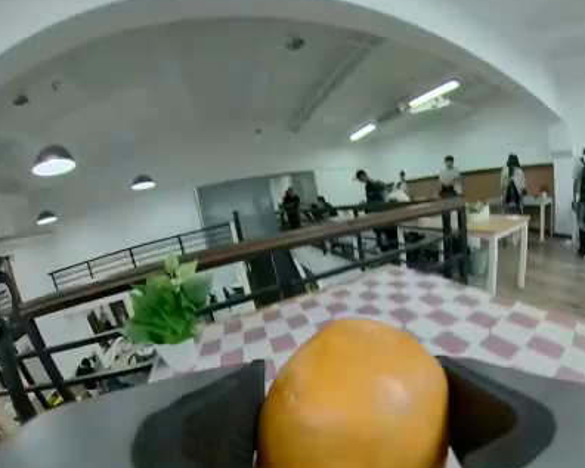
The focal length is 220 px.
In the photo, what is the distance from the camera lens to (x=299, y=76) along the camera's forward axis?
12.613ft

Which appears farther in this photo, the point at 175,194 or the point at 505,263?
the point at 175,194

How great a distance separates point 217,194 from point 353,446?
663.4cm

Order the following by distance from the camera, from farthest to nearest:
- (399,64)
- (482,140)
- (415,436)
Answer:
(482,140) > (399,64) > (415,436)

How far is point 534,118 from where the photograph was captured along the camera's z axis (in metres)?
2.425

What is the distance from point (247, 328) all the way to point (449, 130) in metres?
6.142

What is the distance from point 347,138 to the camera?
21.963ft

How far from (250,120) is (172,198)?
9.316 ft

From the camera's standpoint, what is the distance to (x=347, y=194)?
6.771 m

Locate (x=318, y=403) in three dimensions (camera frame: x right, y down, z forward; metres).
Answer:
(0.006, 0.061, 0.067)

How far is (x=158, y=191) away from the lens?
5.706m

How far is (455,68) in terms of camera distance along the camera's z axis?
2964 mm

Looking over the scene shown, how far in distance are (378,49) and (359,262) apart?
370.0 centimetres

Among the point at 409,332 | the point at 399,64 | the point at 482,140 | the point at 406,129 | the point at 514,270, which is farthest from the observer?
the point at 406,129

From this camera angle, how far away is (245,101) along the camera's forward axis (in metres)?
4.560

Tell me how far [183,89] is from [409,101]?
4.289 meters

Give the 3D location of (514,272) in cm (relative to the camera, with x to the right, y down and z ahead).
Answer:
(267.0, 44.2, 183.7)

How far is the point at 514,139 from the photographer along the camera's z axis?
2.907 metres

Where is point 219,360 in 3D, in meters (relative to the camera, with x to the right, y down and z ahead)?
(-0.211, 0.336, 0.559)

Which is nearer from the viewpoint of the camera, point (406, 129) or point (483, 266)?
point (483, 266)

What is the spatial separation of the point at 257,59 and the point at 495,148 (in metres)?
4.945

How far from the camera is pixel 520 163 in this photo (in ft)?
9.464

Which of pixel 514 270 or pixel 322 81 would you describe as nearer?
pixel 514 270
